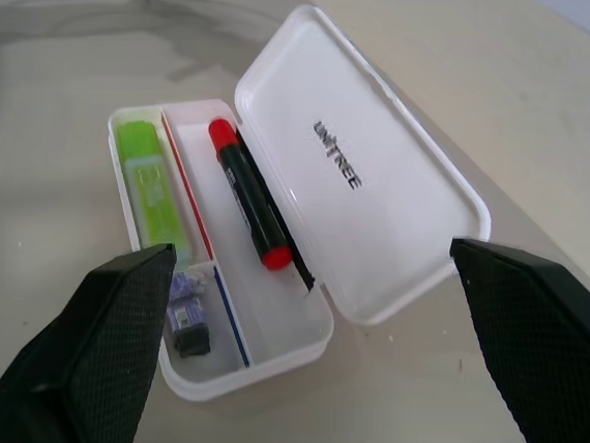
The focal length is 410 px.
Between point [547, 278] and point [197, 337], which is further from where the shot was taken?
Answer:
Point [197, 337]
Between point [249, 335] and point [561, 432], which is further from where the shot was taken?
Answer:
Point [249, 335]
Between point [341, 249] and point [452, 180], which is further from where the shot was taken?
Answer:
Point [341, 249]
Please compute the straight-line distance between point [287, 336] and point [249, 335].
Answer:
~20 mm
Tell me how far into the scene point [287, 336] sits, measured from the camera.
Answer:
~215 mm
